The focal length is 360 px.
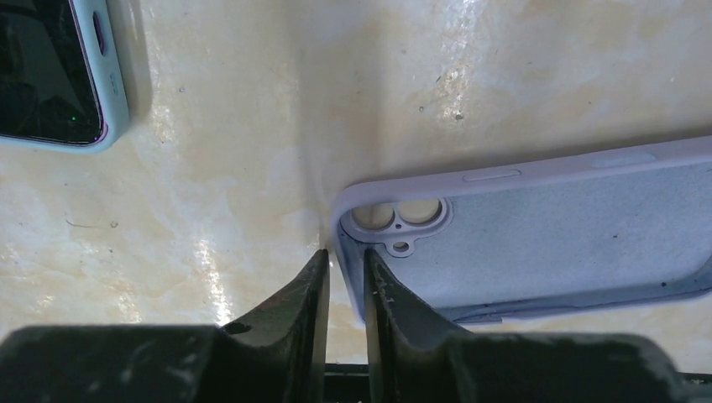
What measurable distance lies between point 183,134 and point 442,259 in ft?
0.35

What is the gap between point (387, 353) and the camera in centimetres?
7.1

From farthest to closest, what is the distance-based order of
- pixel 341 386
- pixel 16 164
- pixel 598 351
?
pixel 341 386 > pixel 16 164 > pixel 598 351

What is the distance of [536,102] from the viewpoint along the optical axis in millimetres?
115

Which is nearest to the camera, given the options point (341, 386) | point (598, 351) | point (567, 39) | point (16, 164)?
point (598, 351)

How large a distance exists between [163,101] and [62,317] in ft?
0.46

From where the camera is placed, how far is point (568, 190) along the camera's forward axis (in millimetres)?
126

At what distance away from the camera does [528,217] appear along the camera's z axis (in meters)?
0.13

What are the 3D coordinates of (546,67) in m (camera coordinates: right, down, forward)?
(0.058, -0.041, 0.109)

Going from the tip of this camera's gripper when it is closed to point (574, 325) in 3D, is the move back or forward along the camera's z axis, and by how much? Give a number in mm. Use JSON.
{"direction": "forward", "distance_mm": 26}

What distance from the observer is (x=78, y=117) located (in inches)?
4.26

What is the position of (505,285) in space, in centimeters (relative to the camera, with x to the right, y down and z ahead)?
(6.4, 3.5, 15.6)

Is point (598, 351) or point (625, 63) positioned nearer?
point (598, 351)

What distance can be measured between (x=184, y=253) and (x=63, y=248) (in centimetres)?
5.3

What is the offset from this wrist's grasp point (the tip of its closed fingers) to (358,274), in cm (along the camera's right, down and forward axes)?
(0.5, 1.0, 0.6)

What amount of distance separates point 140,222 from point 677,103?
0.645 ft

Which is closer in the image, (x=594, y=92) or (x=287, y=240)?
(x=594, y=92)

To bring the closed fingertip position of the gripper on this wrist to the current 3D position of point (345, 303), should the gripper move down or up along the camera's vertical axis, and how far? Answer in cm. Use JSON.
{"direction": "down", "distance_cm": 2.6}

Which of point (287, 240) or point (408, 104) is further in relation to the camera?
point (287, 240)

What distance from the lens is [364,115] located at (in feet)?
0.39

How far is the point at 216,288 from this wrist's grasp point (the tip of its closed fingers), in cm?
6.5

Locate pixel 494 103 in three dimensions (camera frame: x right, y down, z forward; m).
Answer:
(0.044, -0.032, 0.116)

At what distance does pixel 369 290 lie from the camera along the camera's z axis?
120mm

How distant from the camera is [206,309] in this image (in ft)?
0.57

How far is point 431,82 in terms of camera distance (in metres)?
0.11

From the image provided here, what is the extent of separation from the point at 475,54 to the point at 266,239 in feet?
0.34
